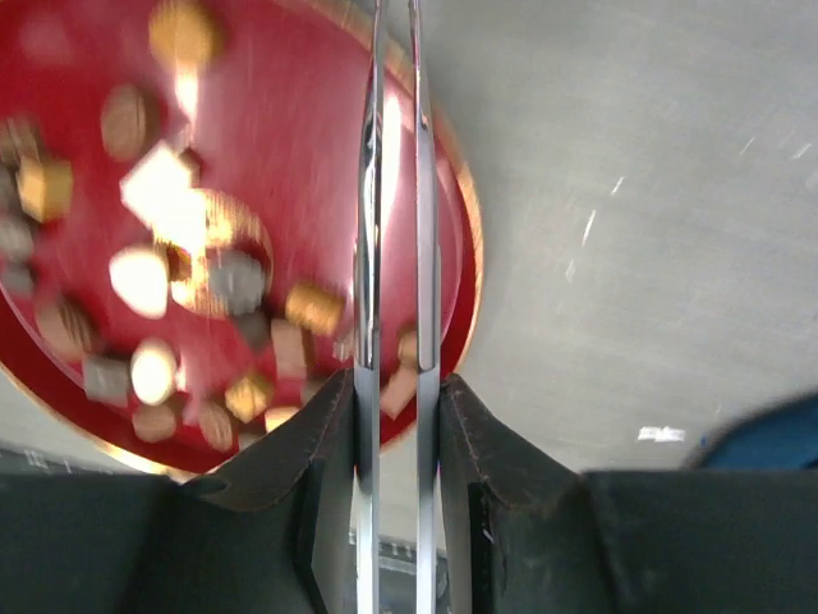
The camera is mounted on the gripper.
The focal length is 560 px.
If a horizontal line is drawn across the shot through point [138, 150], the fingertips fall below it.
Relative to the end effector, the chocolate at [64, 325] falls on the left.
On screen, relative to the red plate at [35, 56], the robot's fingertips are lower.
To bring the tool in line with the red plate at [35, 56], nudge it left.
